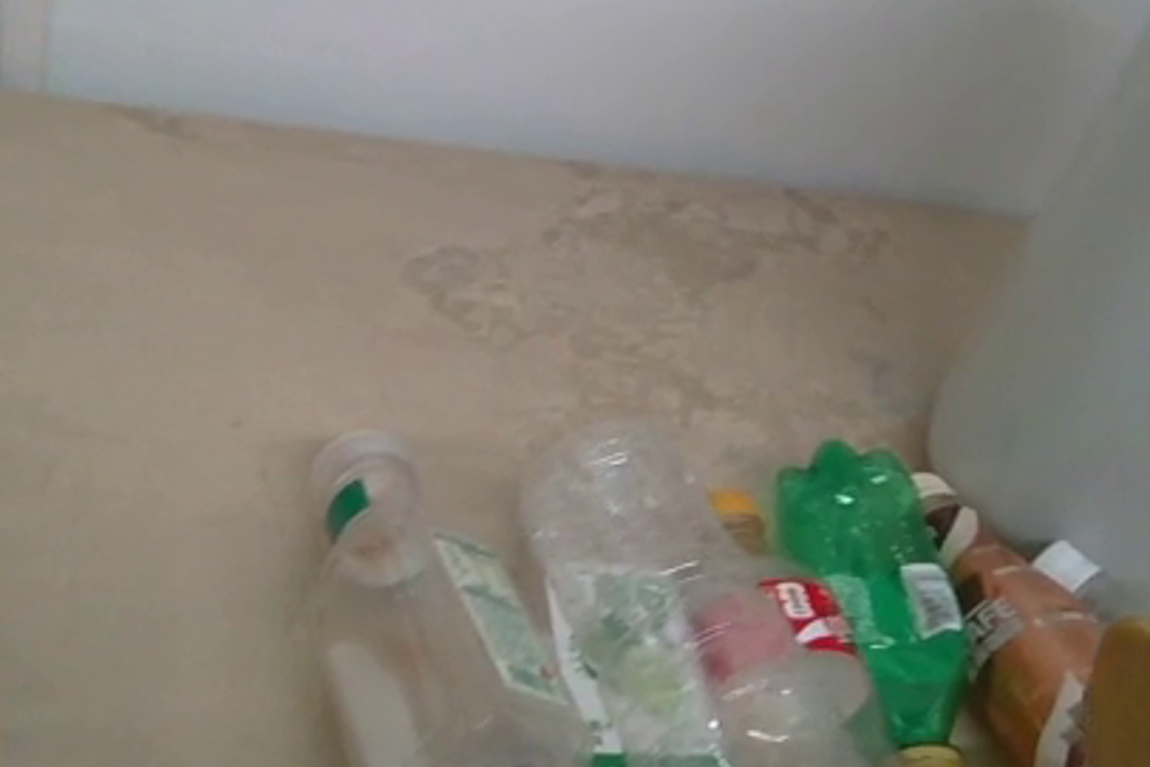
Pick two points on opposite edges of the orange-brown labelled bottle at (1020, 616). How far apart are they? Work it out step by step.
True size ~ 4.6 cm
Edge pixels: (967, 630), (1080, 601)
Apparent size = sqrt((1080 - 967)**2 + (630 - 601)**2) = 117 px
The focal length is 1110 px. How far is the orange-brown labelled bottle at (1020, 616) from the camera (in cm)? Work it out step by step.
Distance = focal length * true size / apparent size = 1110 * 4.6 / 117 = 43.6 cm
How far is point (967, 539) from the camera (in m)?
0.491
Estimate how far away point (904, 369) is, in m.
0.659
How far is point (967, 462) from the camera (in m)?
0.540
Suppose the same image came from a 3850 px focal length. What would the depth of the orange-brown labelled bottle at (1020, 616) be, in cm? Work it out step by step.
Distance = focal length * true size / apparent size = 3850 * 4.6 / 117 = 151.4 cm
